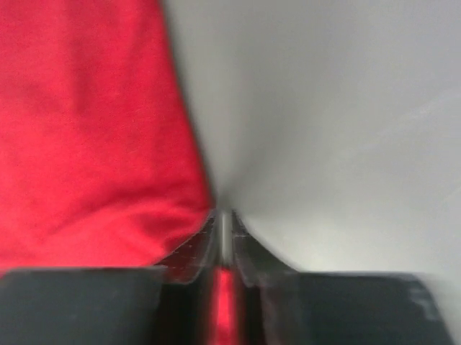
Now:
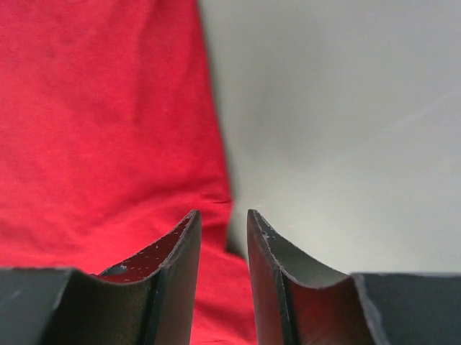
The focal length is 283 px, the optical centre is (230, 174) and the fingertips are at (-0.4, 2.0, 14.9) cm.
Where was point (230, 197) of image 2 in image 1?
[208, 203]
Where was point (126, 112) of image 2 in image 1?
[63, 98]
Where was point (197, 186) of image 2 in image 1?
[166, 191]
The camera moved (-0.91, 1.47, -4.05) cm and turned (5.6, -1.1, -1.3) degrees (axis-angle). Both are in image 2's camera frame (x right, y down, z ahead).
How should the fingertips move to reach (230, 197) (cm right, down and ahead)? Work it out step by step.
In image 1: (208, 203)
Lens distortion: small
Corrected for the turn = (208, 203) rotated by (-5.6, 1.1, 1.3) degrees = (212, 231)
Parallax in y = 231 − 197 = 34 px
Pixels from centre = 231 − 174 = 57 px
Depth = (focal length × move down − pixels from centre × move ahead) / parallax = (283 × 1.47 − 57 × (-4.05)) / 34 = (416.01 − (-230.85)) / 34 = 646.86 / 34 = 19.0 cm
Right of the camera = (x − centre x) × depth / focal length = (230 − 230) × 19.0 / 283 = 0.0 cm
Down from the camera = (y − centre y) × depth / focal length = (197 − 174) × 19.0 / 283 = 1.5 cm
From the fingertips = (right, down, depth) − fingertips = (0.0, 1.5, 19.0) − (-0.4, 2.0, 14.9) = (0.4, -0.5, 4.1) cm
If I closed now, would that point be between the fingertips? no
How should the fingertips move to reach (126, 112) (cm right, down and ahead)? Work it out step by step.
In image 1: (63, 98)
Lens distortion: small
Corrected for the turn = (63, 98) rotated by (-5.6, 1.1, 1.3) degrees = (75, 124)
Parallax in x = 75 − 126 = -51 px
Pixels from centre = 75 − 230 = -155 px
Depth = (focal length × move right − pixels from centre × move ahead) / parallax = (283 × (-0.91) − (-155) × (-4.05)) / (-51) = (-257.53 − 627.75) / (-51) = -885.28 / (-51) = 17.4 cm
Right of the camera = (x − centre x) × depth / focal length = (126 − 230) × 17.4 / 283 = -6.4 cm
Down from the camera = (y − centre y) × depth / focal length = (112 − 174) × 17.4 / 283 = -3.8 cm
From the fingertips = (right, down, depth) − fingertips = (-6.4, -3.8, 17.4) − (-0.4, 2.0, 14.9) = (-6.0, -5.8, 2.5) cm
If I closed now, would that point be between the fingertips? no
